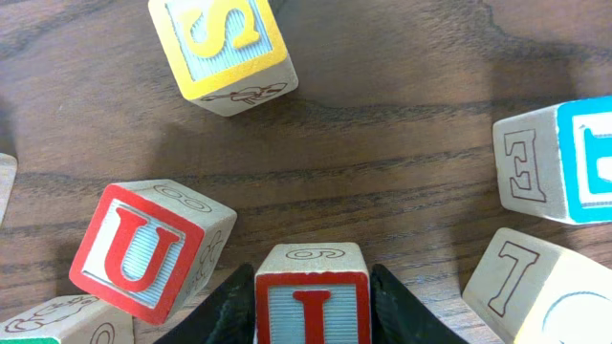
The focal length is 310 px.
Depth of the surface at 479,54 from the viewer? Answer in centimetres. 10.5 cm
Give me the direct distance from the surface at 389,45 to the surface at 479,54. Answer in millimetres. 30 mm
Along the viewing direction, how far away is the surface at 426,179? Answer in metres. 0.106 m
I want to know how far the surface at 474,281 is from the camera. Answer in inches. 4.0 in
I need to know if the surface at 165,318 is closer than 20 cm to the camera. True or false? true
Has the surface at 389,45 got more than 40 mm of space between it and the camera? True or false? true
